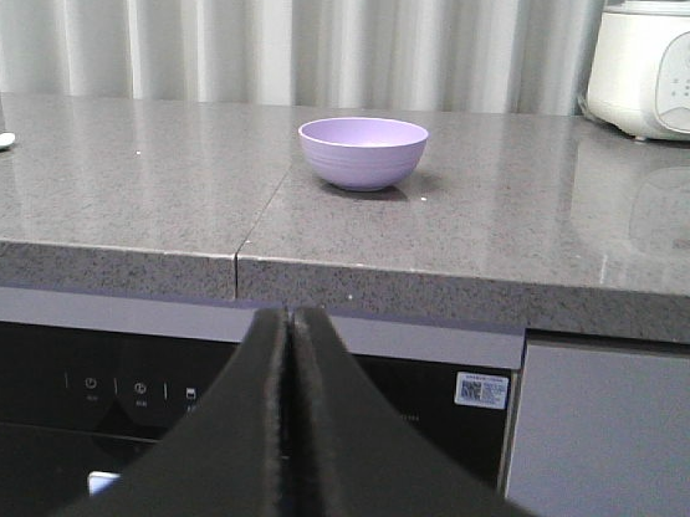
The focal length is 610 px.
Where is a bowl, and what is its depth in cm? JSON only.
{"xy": [357, 153], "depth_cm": 58.2}
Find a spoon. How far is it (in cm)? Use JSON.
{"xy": [3, 141], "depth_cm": 77.6}
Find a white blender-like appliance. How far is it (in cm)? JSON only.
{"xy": [638, 87], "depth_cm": 81.2}
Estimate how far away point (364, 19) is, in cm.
103.0
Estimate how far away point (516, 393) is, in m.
0.491
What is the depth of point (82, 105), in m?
1.067
